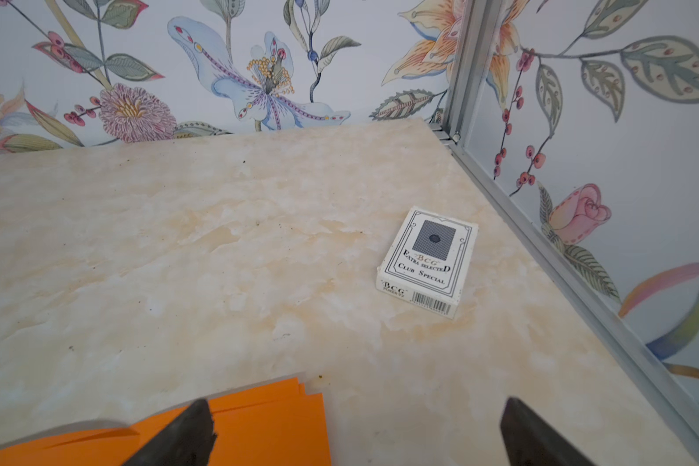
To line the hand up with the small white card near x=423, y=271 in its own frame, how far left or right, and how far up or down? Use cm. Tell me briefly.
Go 5.3 cm to the right and 3.2 cm down.
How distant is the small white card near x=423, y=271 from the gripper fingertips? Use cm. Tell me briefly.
Approximately 15.9 cm.
